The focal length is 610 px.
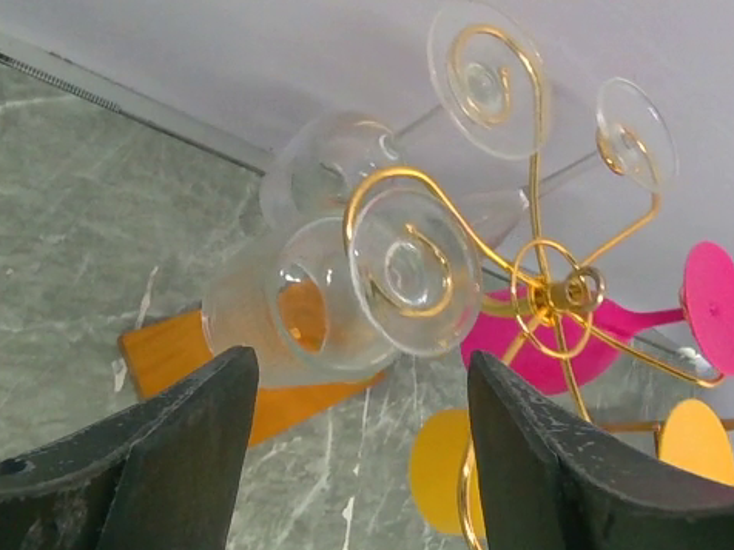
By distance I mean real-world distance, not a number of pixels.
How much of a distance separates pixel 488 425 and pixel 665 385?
87.8 centimetres

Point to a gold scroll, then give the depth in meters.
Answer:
(352, 210), 0.196 meters

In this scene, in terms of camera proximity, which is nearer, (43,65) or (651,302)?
(43,65)

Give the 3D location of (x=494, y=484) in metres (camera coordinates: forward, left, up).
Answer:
(0.112, -0.024, -0.040)

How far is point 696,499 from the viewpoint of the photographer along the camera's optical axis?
0.200ft

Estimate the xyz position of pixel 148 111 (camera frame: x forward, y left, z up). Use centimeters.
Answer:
(53.1, 18.9, 14.2)

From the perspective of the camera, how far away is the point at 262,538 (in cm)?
49.7

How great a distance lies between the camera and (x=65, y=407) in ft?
1.444

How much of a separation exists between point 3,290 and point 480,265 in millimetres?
372

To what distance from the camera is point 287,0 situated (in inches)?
16.11

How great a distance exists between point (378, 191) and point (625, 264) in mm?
597

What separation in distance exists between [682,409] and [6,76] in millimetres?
514

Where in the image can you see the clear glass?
(287, 310)

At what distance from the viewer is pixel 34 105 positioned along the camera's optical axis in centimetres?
47.7

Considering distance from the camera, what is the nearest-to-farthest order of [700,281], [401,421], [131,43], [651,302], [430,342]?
[430,342]
[700,281]
[131,43]
[401,421]
[651,302]

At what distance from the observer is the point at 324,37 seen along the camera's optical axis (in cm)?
43.6

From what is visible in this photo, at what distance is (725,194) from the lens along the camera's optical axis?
0.545 meters

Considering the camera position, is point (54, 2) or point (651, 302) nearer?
point (54, 2)

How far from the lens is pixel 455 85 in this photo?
24.8 centimetres
